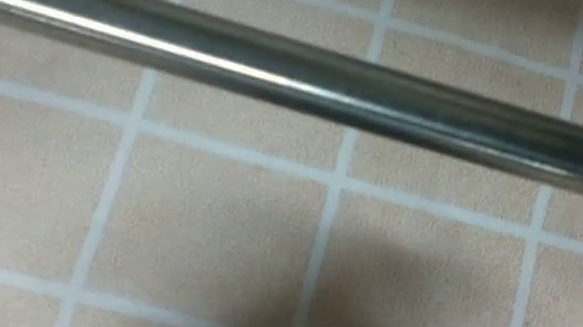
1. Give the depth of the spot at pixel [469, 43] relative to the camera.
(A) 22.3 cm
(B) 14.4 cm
(A) 22.3 cm
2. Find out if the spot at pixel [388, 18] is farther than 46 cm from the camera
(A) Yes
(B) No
(B) No
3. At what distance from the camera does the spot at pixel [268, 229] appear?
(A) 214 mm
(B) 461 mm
(A) 214 mm
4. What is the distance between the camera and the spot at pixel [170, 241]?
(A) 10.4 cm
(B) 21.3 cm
(B) 21.3 cm
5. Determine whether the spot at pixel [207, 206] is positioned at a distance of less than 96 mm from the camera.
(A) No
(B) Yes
(A) No
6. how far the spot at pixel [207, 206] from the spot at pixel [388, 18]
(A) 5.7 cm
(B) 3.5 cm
(A) 5.7 cm
